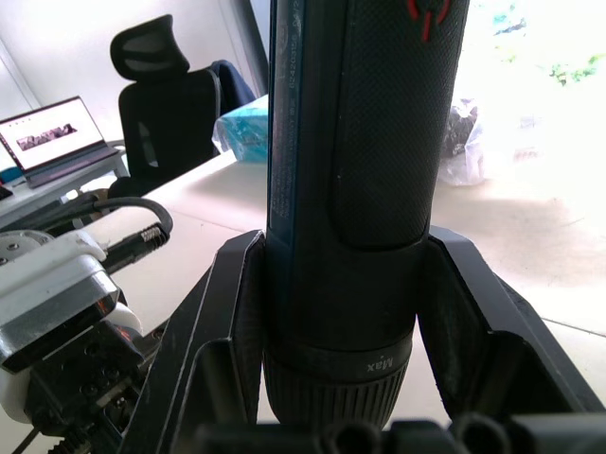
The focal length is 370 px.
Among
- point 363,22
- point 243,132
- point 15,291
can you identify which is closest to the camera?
point 363,22

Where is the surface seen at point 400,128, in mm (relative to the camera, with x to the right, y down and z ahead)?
(17, -17, 63)

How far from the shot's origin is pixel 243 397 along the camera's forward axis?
0.07 m

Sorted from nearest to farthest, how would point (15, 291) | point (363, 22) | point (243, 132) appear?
point (363, 22) → point (15, 291) → point (243, 132)

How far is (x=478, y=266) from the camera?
71 millimetres

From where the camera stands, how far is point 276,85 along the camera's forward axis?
69mm

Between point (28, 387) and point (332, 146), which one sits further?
point (28, 387)

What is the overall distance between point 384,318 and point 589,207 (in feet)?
1.20

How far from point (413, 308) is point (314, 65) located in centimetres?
5.4

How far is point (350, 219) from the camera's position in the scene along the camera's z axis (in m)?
0.07

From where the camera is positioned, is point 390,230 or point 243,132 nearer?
point 390,230

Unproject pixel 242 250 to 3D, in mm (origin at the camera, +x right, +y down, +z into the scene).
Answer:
(-13, 5, 80)

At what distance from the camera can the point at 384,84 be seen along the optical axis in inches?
2.37

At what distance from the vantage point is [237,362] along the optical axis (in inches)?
2.37

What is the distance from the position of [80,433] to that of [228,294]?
0.437ft

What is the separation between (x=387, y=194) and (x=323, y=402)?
50mm

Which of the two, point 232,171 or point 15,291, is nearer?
point 15,291

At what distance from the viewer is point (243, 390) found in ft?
0.21

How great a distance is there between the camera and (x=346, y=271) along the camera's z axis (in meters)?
0.07

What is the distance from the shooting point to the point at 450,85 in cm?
6.5

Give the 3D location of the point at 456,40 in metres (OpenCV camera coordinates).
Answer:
(0.026, -0.031, 0.062)
